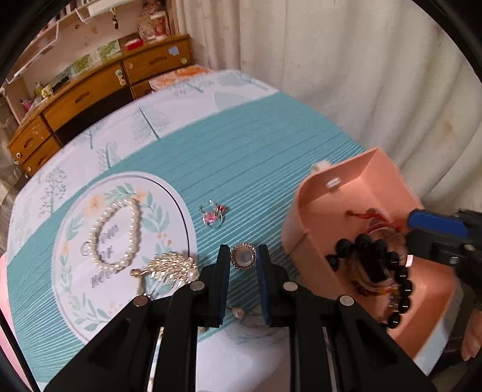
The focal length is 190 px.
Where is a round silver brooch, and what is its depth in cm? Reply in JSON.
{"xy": [243, 257], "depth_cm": 12.5}
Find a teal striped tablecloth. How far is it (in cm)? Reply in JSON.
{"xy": [247, 157], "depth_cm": 20.2}
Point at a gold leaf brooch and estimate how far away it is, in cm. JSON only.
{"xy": [169, 267], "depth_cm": 13.3}
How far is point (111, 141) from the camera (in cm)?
23.3
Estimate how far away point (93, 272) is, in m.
0.13
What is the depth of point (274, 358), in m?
0.10
